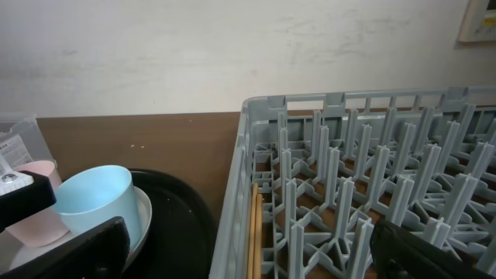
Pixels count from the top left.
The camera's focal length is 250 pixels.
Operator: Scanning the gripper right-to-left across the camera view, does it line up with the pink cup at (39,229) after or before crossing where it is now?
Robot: after
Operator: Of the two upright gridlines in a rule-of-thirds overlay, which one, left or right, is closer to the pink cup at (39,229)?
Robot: left
